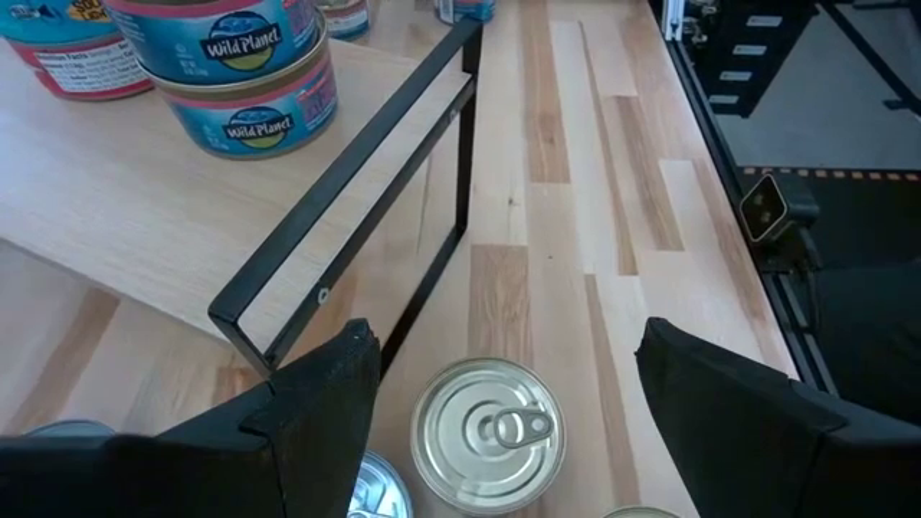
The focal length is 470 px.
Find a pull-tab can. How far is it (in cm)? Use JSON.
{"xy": [487, 435], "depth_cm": 26.0}
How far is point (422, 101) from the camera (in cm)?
25.6
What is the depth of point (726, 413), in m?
0.075
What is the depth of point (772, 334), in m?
0.344
